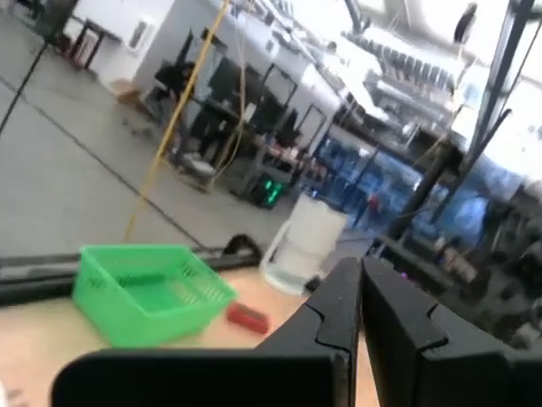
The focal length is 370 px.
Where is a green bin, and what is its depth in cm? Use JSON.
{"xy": [150, 294], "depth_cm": 45.3}
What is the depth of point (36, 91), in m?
3.826
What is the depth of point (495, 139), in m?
1.187
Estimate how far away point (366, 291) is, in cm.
9.1
